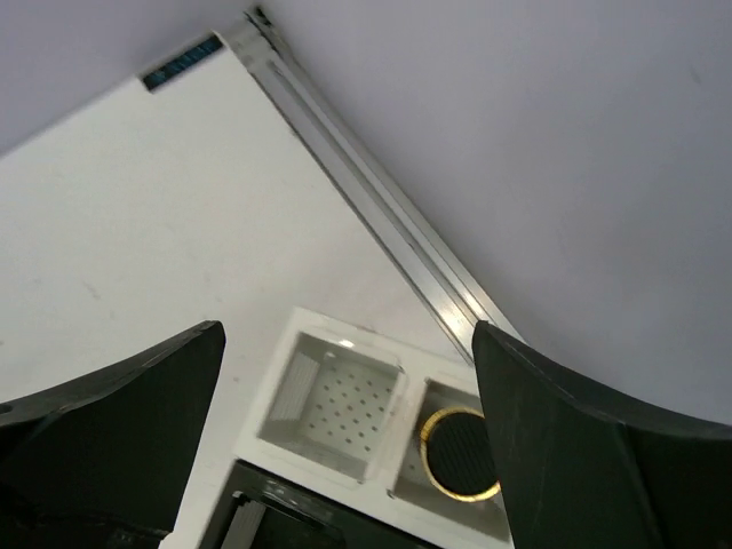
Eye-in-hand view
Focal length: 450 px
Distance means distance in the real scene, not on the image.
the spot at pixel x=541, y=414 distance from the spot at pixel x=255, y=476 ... 24.0 centimetres
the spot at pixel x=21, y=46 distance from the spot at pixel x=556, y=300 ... 58.8 centimetres
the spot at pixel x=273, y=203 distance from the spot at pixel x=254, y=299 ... 10.8 centimetres
